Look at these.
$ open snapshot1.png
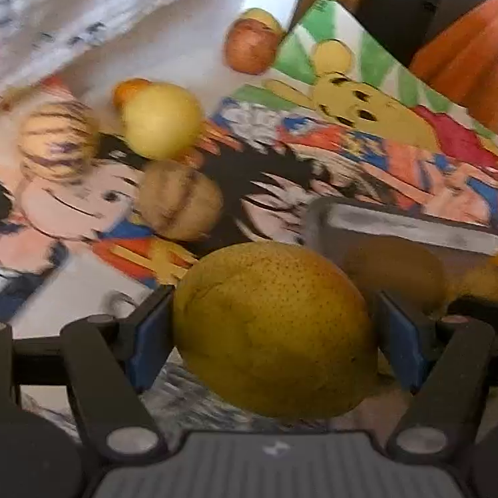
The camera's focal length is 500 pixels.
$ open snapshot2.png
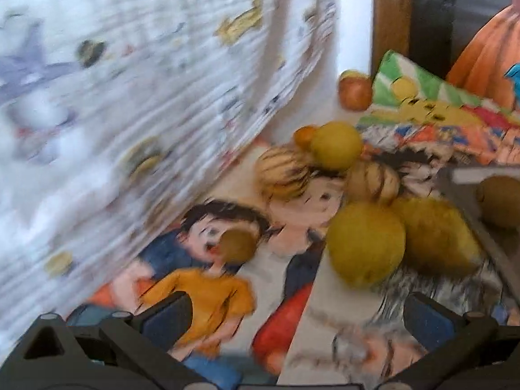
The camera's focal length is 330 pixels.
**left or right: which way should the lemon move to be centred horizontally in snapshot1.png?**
Right

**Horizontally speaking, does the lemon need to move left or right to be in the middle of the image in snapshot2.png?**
Left

